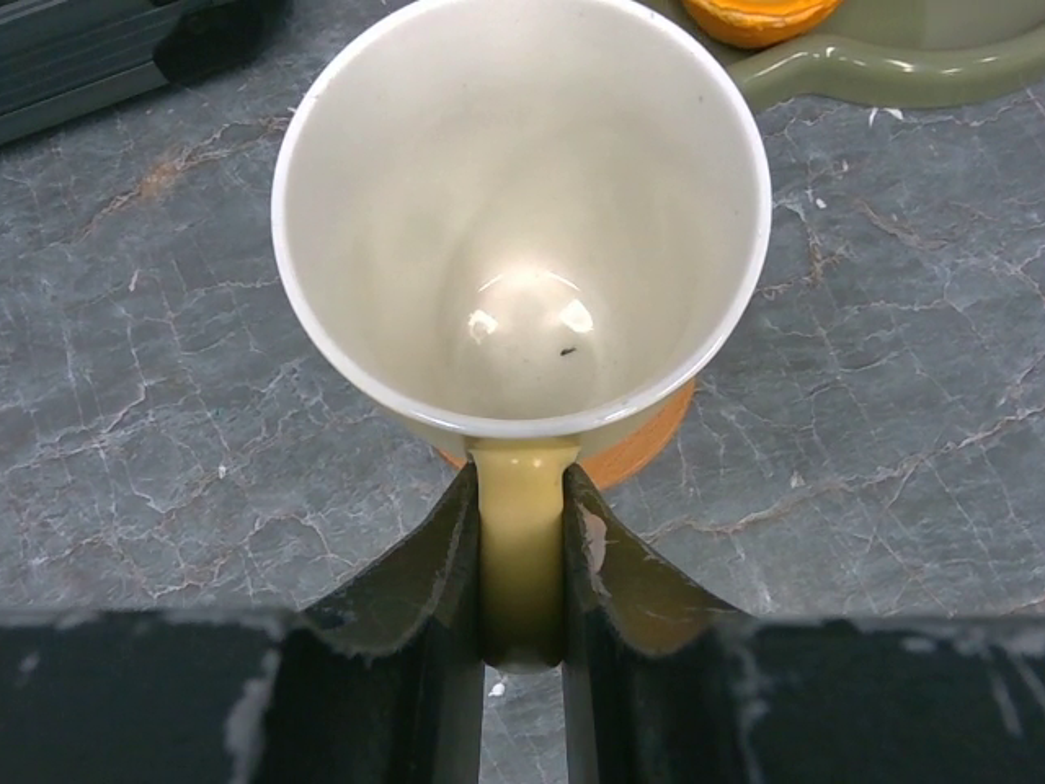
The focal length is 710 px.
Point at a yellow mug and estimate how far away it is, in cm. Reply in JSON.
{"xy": [523, 187], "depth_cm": 15.4}
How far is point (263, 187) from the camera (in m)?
0.236
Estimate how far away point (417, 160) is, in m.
0.137
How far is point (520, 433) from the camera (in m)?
0.104
